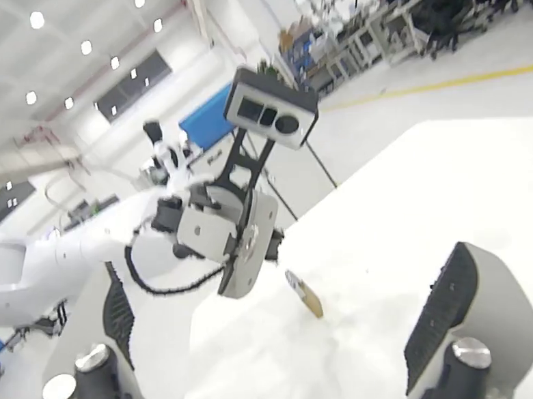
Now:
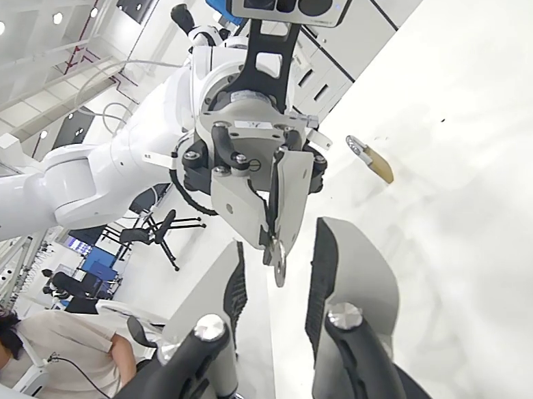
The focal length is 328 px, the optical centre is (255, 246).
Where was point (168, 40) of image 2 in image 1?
[131, 146]
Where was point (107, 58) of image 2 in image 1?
[68, 143]
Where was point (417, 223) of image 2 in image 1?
[341, 359]
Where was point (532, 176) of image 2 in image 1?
hidden
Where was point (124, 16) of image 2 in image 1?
[97, 114]
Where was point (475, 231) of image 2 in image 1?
[391, 374]
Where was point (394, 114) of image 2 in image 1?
[325, 256]
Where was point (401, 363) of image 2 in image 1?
out of view
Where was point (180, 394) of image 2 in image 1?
on the gripper
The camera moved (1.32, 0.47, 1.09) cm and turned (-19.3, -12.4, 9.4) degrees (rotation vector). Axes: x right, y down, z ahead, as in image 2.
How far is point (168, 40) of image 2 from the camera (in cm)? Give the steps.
In image 1: (131, 146)
Lens distortion: too large to triangulate
Depth ≈ 528.5 cm
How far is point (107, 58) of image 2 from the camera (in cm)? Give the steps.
In image 1: (68, 143)
Lens distortion: too large to triangulate
Depth ≈ 554.9 cm
